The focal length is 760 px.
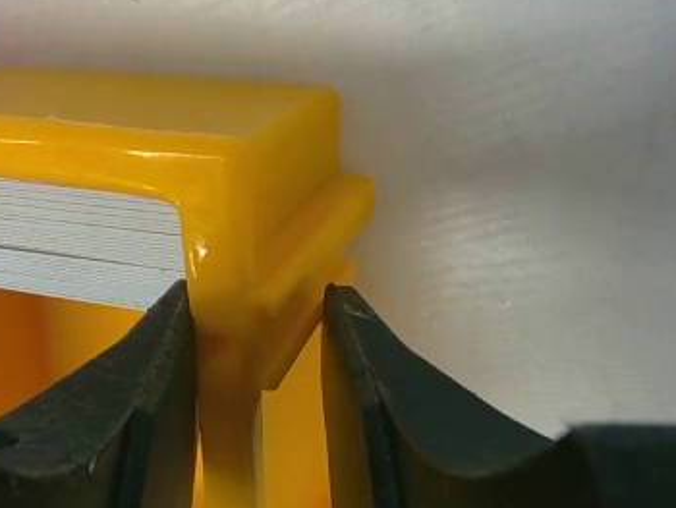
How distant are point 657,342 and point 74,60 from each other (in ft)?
0.534

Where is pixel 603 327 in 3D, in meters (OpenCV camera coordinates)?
(0.062, 0.017, 0.184)

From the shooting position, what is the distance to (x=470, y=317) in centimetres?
19.4

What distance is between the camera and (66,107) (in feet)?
0.488

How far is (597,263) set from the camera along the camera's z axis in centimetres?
17.8

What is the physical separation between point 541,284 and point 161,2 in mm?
116

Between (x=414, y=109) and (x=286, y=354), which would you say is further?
(x=414, y=109)

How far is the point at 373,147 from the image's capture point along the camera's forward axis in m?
0.183

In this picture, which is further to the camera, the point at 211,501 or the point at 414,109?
the point at 414,109

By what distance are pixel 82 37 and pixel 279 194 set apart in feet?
0.297

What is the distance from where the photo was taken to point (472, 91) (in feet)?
0.558

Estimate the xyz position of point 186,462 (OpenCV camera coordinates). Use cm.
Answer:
(-2.3, 3.2, 11.7)

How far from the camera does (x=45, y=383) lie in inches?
9.27

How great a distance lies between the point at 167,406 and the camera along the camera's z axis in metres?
0.089

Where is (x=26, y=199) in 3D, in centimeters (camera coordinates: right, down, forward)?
(-6.4, -1.1, 15.1)

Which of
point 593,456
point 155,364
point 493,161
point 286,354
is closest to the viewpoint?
point 593,456

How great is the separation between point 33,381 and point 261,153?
142mm

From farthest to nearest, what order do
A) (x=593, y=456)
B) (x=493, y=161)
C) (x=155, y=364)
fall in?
(x=493, y=161)
(x=155, y=364)
(x=593, y=456)

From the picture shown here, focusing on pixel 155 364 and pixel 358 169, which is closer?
pixel 155 364

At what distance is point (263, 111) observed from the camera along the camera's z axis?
15.0 centimetres

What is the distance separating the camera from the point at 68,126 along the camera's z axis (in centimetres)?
12.2

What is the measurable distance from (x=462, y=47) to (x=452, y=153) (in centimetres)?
2.5

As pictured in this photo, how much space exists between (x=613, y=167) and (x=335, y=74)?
0.214 ft
